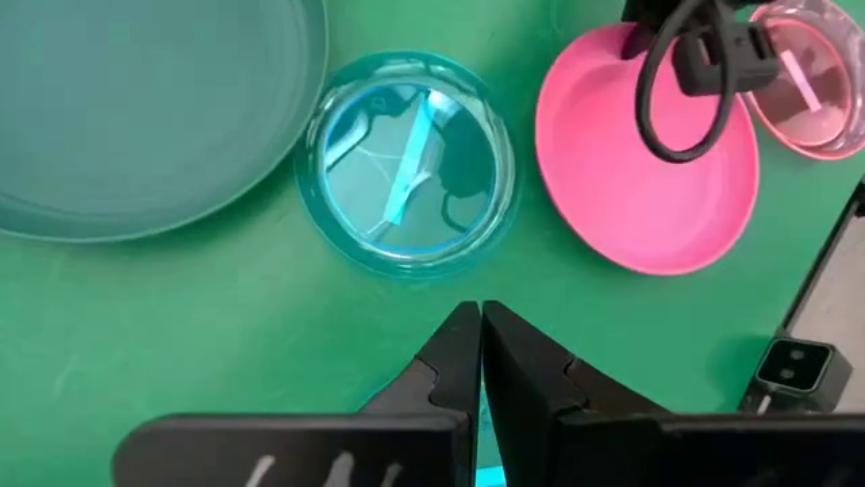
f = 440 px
### Would a person facing the camera need to reach to their right to get the bright pink plate located at (658, 214)?
No.

### The bright pink plate located at (658, 214) lands on which side, left or right, if the image is flipped side-to-side?
Left.

